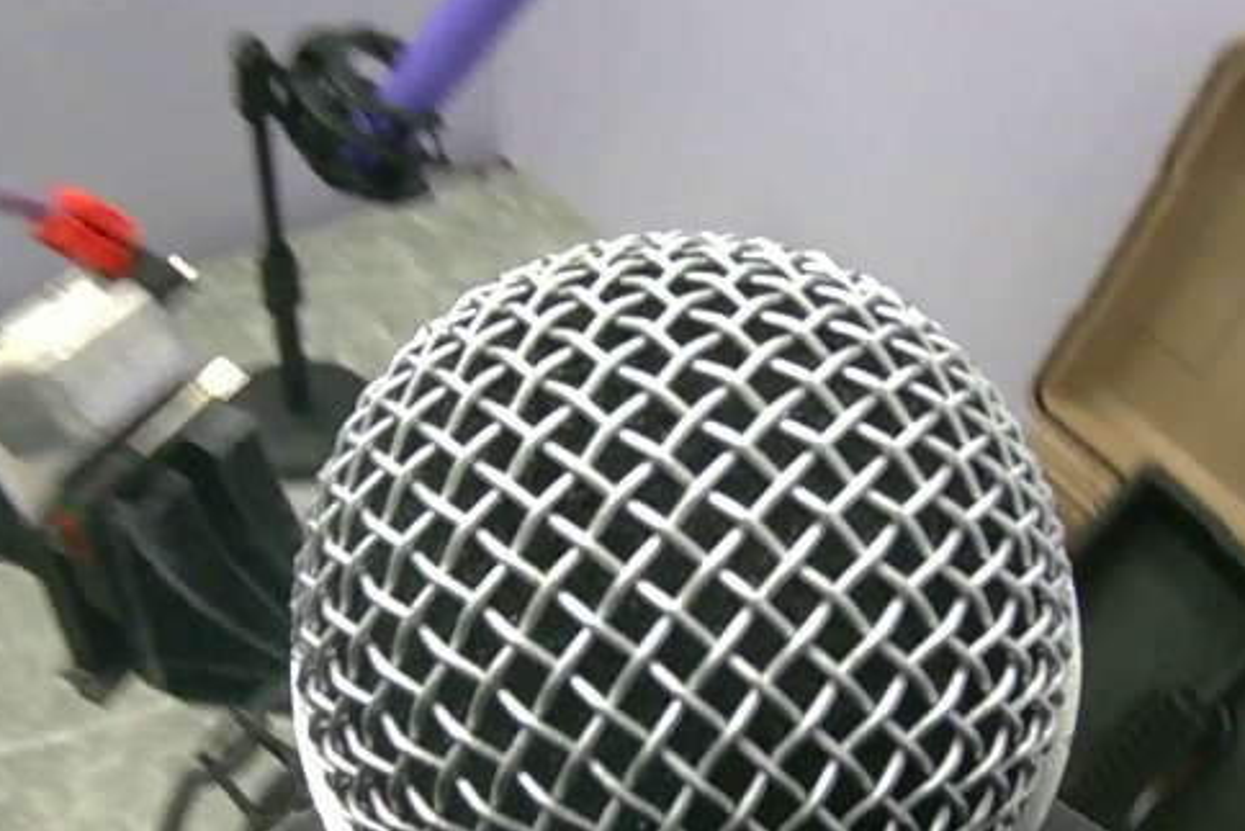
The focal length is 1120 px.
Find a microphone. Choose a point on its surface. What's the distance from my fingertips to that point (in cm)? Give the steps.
Where the fingertips would meet: pixel (720, 681), depth ~ 14.9 cm
Microphone: pixel (685, 608), depth ~ 6.5 cm
Ahead = object depth - fingertip depth = 6.5 - 14.9 = -8.4 cm
Right of the fingertips ~ 0.1 cm
Down from the fingertips ~ -1.5 cm
Total distance = sqrt(ahead**2 + right**2 + down**2) = sqrt((-8.4)**2 + 0.1**2 + (-1.5)**2) = 8.5 cm
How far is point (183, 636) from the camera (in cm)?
35.2
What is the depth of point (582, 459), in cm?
6.7
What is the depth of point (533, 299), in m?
0.08
